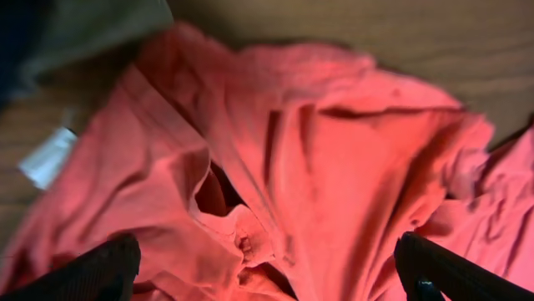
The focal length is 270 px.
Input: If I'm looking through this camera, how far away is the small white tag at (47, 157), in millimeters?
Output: 157 millimeters
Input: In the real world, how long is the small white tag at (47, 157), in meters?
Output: 0.035 meters
